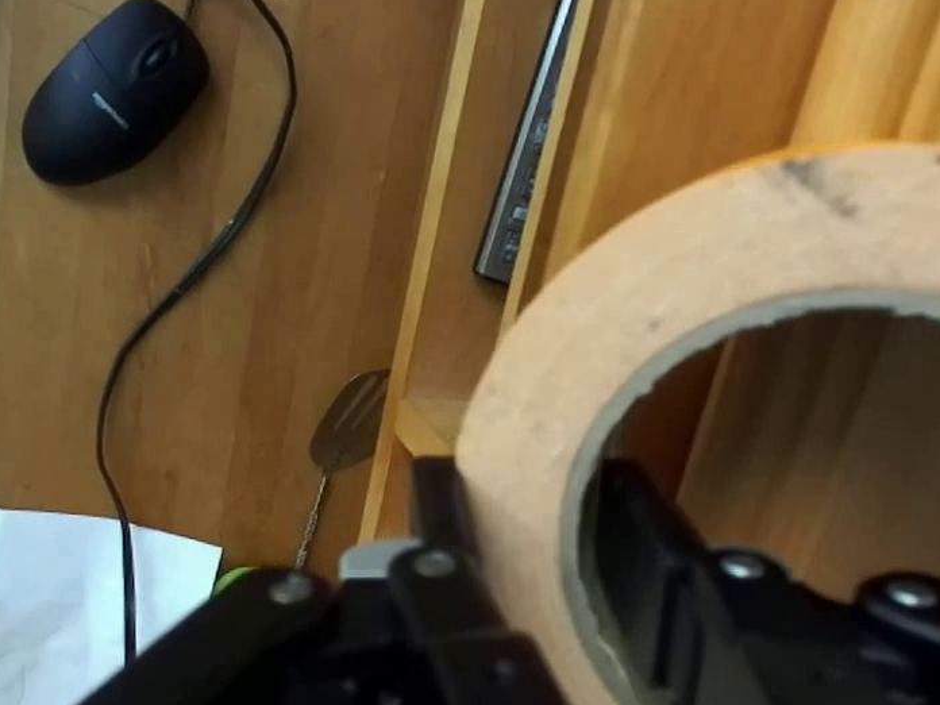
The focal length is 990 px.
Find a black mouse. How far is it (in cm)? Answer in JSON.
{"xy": [119, 89], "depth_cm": 48.8}
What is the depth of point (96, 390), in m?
0.575
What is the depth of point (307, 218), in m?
0.575
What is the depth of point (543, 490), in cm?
15.1
